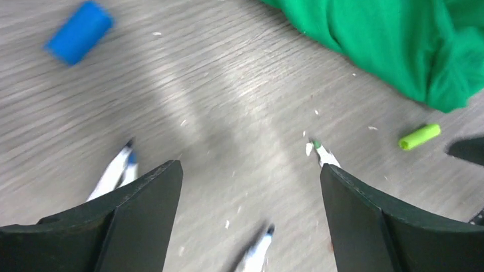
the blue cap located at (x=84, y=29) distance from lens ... 14 centimeters
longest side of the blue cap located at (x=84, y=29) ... 3 centimeters
